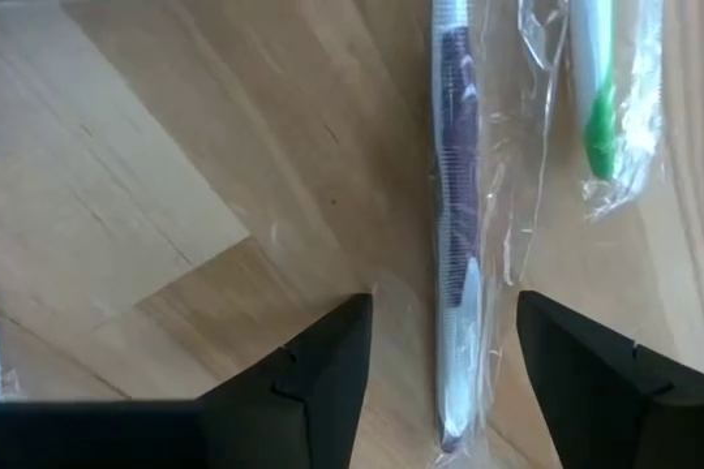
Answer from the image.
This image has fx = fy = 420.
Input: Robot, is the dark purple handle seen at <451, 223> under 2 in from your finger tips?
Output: Yes
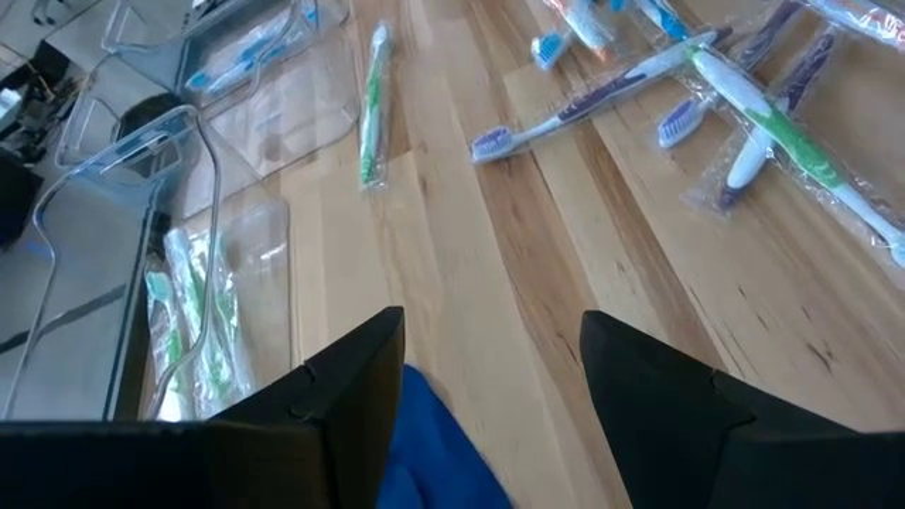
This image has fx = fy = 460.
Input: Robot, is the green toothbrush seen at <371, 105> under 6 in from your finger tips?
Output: No
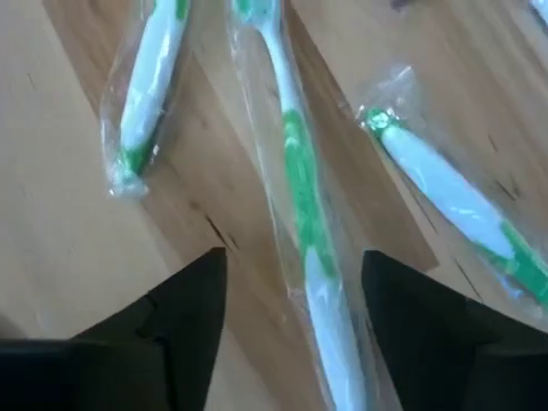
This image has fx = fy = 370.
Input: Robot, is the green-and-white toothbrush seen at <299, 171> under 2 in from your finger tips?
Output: Yes
